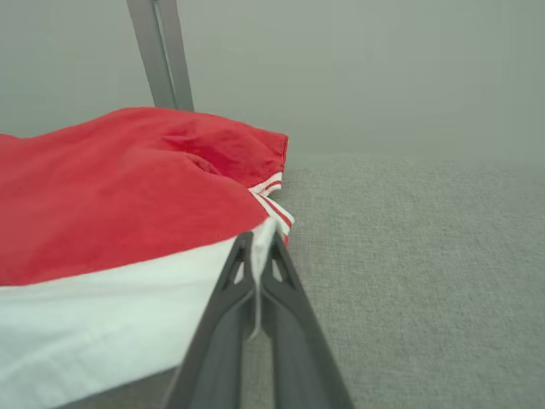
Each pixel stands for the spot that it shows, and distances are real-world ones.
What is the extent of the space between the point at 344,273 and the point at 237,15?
439mm

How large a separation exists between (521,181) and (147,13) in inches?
21.17

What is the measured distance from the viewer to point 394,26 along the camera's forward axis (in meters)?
0.490

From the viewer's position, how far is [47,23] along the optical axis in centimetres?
51.6

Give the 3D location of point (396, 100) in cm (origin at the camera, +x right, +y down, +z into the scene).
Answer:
(20.3, -17.1, 56.3)

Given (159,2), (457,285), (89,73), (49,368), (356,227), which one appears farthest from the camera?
(89,73)

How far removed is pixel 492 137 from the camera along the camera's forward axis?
592mm

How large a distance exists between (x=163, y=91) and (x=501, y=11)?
52.5 centimetres

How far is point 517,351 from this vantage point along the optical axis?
0.621 ft

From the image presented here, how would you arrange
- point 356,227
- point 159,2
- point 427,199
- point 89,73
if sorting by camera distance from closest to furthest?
point 356,227, point 427,199, point 159,2, point 89,73

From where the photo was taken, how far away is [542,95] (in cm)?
53.8

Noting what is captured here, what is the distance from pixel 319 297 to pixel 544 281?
0.503 ft

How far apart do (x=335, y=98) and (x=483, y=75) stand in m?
0.222

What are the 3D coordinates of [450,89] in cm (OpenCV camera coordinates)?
(28.0, -18.2, 54.3)

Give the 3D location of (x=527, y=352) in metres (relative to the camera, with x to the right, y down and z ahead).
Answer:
(0.143, 0.083, 0.189)

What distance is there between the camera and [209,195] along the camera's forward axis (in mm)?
200

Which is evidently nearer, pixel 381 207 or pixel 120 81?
pixel 381 207

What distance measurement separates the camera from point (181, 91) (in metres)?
0.584

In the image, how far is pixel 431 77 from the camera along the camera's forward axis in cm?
53.3

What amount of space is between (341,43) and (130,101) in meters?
0.383

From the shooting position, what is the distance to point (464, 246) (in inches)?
9.73

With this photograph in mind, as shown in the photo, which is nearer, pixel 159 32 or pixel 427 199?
pixel 427 199

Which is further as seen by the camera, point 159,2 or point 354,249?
point 159,2
